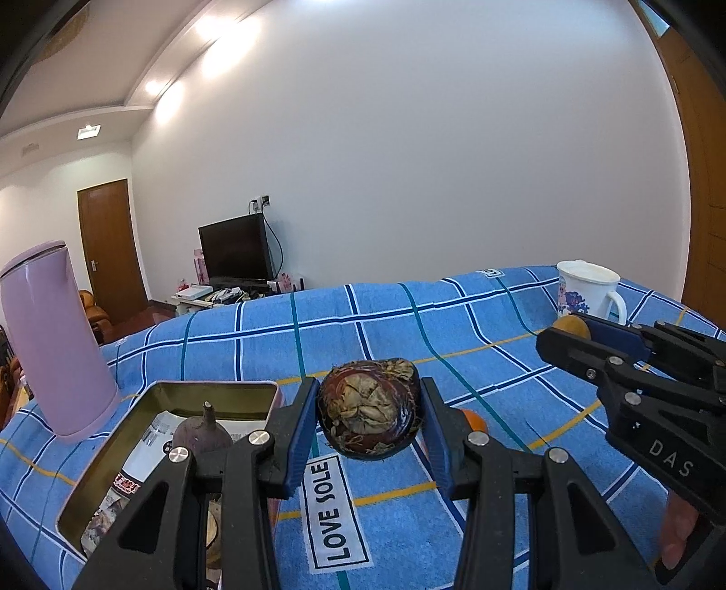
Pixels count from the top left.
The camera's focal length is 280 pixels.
(1) Can I get the width of the brown wrinkled fruit seen at x=369, y=402?
Solution: Approx. 0.040 m.
(2) Out of the white printed mug seen at x=588, y=285 and the brown wrinkled fruit seen at x=369, y=402, which is closer in?
Solution: The brown wrinkled fruit.
(3) Based on this photo, what's the distance between the brown wrinkled fruit seen at x=369, y=402 and the white printed mug seen at x=588, y=285?
Solution: Approx. 0.327 m.
